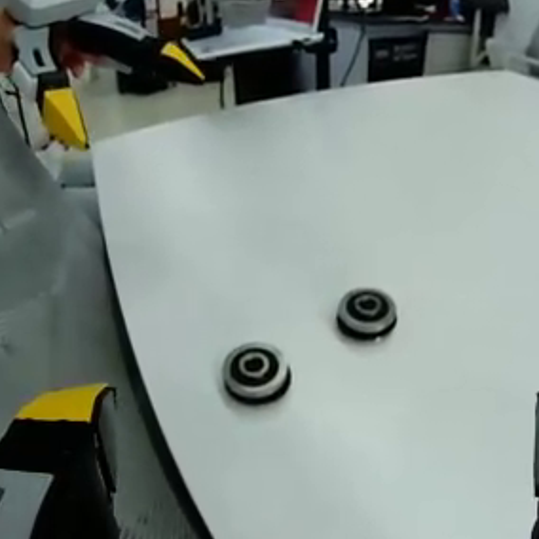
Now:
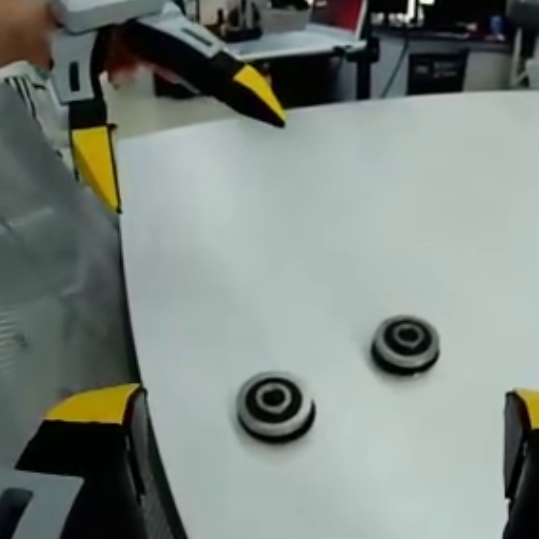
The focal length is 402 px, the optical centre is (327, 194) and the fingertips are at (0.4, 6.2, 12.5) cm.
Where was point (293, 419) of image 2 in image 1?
[272, 382]
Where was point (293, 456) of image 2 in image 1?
[274, 415]
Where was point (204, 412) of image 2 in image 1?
[193, 380]
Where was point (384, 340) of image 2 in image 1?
[347, 310]
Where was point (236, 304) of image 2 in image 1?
[213, 286]
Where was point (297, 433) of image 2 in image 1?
[276, 395]
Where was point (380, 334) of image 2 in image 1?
[343, 305]
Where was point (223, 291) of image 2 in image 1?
[200, 275]
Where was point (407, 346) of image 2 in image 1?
[367, 314]
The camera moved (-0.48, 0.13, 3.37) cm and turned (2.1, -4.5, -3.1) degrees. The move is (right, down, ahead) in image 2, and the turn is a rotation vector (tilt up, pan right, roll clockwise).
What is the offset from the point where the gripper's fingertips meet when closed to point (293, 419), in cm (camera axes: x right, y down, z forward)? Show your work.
Same point in image 1: (272, 382)
Lens distortion: too large to triangulate
Estimated depth ~ 18.8 cm
Right of the camera ~ -1.8 cm
Down from the camera ~ 11.9 cm
From the fingertips = (right, down, depth) - fingertips = (-1.8, 11.9, 18.8) - (0.4, 6.2, 12.5) = (-2.2, 5.7, 6.3) cm
Between the fingers? no
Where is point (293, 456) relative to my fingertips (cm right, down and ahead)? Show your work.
Same point in image 1: (274, 415)
Lens distortion: too large to triangulate
Estimated depth ~ 18.4 cm
Right of the camera ~ -1.8 cm
Down from the camera ~ 14.2 cm
From the fingertips = (right, down, depth) - fingertips = (-1.8, 14.2, 18.4) - (0.4, 6.2, 12.5) = (-2.2, 8.0, 5.9) cm
Between the fingers? no
